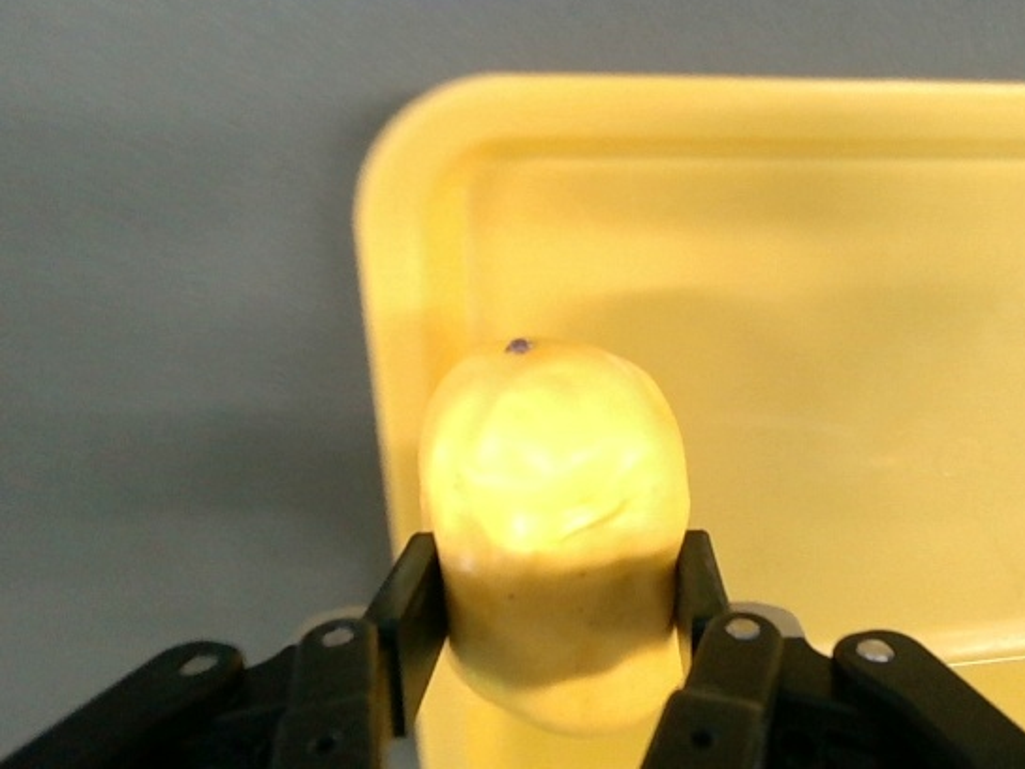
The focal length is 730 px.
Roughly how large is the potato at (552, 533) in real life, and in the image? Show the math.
True size ≈ 7.9 cm
Endpoints: (547, 726), (557, 342)
Size in pixels = √((557 − 547)² + (726 − 342)²) = 384 px
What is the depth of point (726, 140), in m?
0.182
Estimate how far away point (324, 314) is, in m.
0.212
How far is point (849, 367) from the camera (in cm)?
23.8
